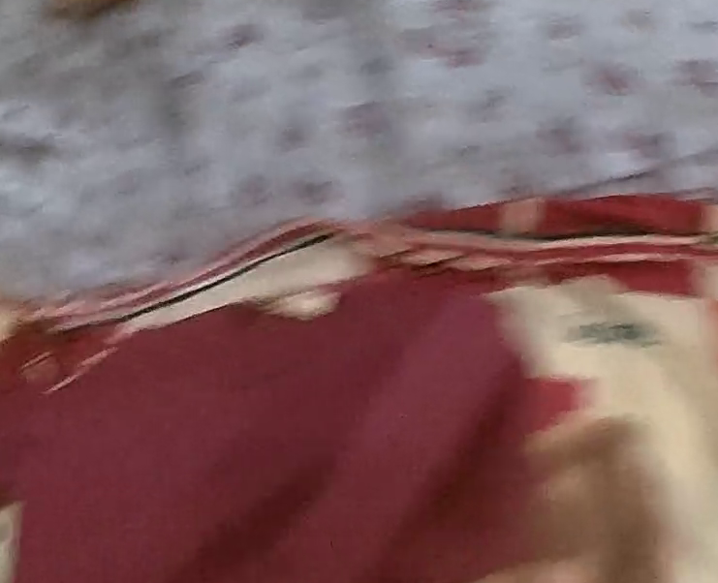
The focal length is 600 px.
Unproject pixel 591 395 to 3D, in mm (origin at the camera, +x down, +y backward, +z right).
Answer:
(52, -298, 123)

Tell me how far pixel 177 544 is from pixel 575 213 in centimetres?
33.8

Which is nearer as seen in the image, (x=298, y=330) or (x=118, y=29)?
(x=298, y=330)

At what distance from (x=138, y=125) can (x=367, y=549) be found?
489mm

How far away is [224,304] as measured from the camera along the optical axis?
52.2cm

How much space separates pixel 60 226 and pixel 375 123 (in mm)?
384

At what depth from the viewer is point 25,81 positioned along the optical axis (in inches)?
24.04

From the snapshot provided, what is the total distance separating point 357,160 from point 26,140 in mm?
444

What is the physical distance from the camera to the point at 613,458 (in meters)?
0.259

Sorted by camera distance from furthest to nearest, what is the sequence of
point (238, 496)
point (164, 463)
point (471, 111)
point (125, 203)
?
point (125, 203), point (471, 111), point (164, 463), point (238, 496)

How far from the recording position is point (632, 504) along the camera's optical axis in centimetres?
23.5

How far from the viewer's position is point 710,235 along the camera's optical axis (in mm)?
375

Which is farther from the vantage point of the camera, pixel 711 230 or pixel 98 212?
pixel 98 212

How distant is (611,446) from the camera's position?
10.46 inches

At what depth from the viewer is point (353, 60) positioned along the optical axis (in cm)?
46.8

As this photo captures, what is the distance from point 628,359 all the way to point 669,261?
109mm

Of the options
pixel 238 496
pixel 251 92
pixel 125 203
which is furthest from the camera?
pixel 125 203

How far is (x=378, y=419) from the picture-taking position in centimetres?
32.3

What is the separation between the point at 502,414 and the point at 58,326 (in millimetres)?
518

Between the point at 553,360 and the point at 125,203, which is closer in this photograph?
the point at 553,360

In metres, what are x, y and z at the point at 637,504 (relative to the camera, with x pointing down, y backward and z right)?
(0.091, -0.234, 0.125)

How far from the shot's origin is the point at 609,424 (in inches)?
10.94

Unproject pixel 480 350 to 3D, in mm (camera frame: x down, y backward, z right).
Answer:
(34, -350, 72)
